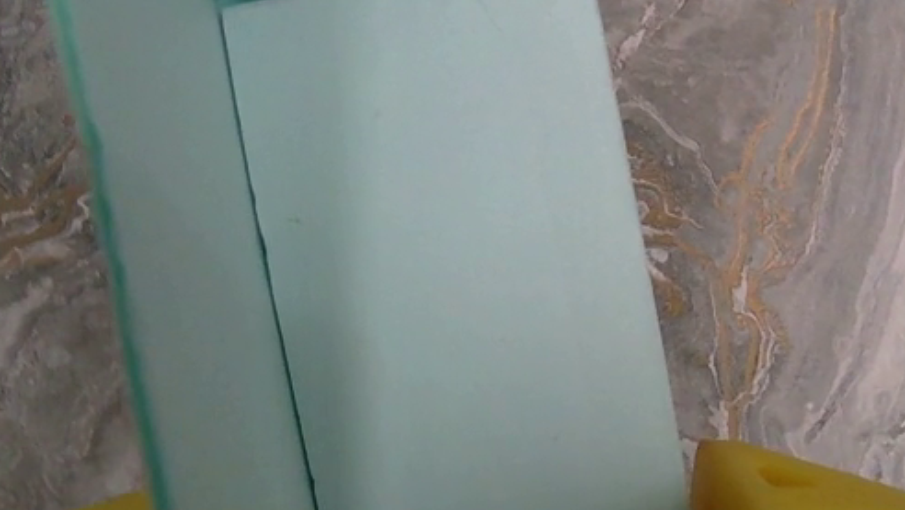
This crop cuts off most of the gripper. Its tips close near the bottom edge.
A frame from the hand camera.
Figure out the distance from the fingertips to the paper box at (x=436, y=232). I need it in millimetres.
40
